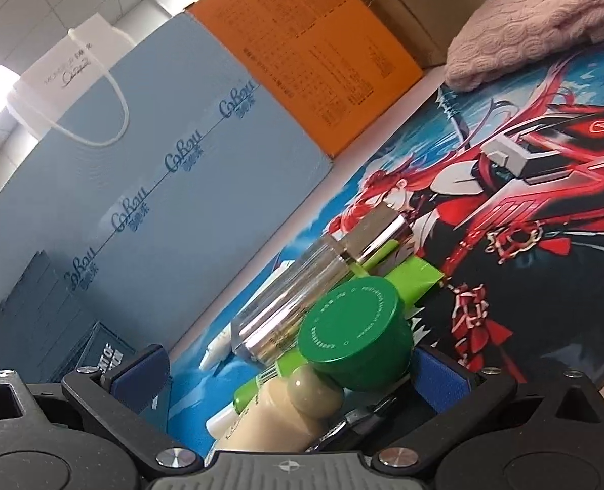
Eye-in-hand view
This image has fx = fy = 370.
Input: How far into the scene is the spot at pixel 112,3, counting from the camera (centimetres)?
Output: 280.6 centimetres.
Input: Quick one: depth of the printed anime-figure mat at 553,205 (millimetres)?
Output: 160 millimetres.
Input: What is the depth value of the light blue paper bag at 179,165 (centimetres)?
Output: 39.3 centimetres.
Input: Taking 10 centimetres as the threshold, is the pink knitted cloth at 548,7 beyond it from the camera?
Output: Yes.
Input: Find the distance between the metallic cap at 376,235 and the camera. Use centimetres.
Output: 20.9 centimetres.
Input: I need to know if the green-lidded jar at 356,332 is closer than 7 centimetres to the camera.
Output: No.
